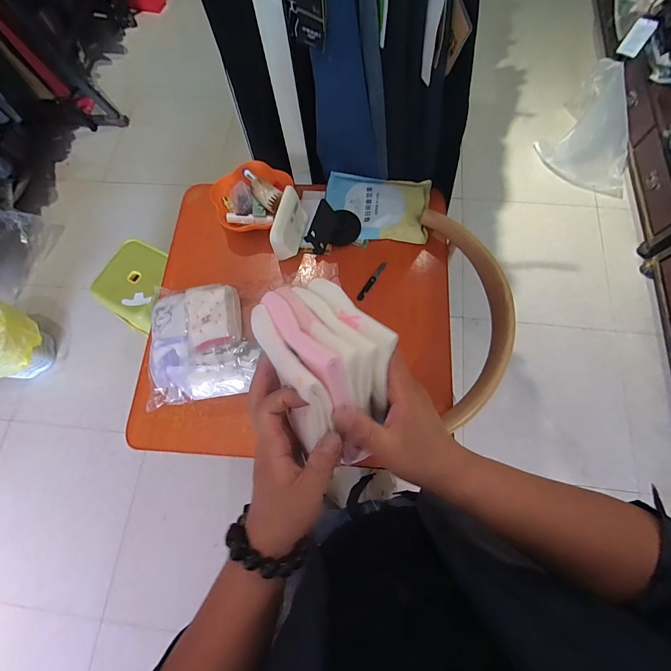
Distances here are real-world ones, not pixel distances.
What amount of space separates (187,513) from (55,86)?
1.809 metres

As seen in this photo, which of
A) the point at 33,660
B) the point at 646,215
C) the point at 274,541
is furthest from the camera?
the point at 646,215

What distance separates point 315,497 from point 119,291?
3.803 ft

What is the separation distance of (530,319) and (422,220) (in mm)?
1054

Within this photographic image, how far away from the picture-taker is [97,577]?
120.9 cm

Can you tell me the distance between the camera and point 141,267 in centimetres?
118.6

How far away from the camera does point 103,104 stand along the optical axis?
5.605 ft

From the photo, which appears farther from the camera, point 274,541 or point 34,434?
point 34,434

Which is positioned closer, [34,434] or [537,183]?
[34,434]

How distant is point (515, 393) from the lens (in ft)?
4.427

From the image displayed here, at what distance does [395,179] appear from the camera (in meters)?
0.853

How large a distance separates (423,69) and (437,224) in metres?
0.292

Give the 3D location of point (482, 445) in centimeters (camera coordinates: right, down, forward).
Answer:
(59.8, 44.8, 140.1)

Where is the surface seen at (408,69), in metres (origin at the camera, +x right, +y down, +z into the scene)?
(0.119, -0.433, 0.561)

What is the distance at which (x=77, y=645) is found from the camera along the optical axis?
45.51 inches

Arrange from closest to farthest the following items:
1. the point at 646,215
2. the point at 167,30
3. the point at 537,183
the point at 646,215
the point at 537,183
the point at 167,30

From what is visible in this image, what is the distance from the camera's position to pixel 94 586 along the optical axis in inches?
47.21

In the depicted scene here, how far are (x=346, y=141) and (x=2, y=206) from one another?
1548 mm

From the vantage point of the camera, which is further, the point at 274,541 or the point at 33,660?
the point at 33,660

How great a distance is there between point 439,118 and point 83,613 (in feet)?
5.882

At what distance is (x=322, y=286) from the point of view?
0.995ft

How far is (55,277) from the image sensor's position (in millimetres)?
1542

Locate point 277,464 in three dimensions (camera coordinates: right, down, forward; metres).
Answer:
(-0.045, 0.100, 0.268)
